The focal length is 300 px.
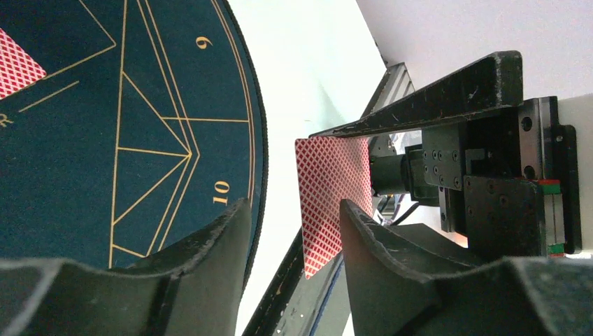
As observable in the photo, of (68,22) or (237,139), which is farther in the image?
(237,139)

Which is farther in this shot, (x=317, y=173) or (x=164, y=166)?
(x=164, y=166)

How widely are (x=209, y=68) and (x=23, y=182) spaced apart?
0.173 meters

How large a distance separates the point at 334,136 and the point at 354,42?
40.6cm

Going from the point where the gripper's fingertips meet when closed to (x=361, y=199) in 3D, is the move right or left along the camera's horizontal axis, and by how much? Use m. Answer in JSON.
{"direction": "right", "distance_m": 0.042}

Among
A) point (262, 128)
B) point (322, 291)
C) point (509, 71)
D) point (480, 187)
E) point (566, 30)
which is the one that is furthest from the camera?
point (566, 30)

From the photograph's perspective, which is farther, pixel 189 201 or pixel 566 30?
pixel 566 30

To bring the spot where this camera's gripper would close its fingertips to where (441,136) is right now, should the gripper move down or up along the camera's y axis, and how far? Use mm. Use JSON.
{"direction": "up", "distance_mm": 37}

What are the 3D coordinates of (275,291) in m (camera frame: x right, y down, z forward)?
(-0.027, 0.140, 0.343)

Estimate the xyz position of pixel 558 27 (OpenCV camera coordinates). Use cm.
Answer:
(43.4, -23.5, 49.8)

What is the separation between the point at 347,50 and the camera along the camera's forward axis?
0.506 meters

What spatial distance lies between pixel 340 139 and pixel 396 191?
31.2 cm

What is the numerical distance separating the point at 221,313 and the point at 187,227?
0.631ft

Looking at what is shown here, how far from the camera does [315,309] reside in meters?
0.377

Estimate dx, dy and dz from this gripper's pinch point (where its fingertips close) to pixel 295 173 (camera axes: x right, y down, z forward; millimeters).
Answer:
(-2, -11, 227)

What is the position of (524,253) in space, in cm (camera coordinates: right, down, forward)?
(9.2, 3.4, 12.1)

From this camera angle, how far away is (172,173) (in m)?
0.258

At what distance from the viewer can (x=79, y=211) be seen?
0.206 metres

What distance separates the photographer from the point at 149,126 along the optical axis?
248 millimetres

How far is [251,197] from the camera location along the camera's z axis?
31.9 cm

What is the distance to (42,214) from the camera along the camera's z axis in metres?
0.192

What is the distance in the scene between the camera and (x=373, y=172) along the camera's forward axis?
47.1cm

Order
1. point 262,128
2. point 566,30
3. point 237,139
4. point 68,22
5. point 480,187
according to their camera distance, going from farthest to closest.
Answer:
point 566,30, point 262,128, point 237,139, point 68,22, point 480,187

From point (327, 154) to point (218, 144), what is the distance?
163 millimetres

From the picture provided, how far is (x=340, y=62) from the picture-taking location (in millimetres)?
487

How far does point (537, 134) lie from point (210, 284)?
0.131m

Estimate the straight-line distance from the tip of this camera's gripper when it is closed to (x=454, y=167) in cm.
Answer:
9.4
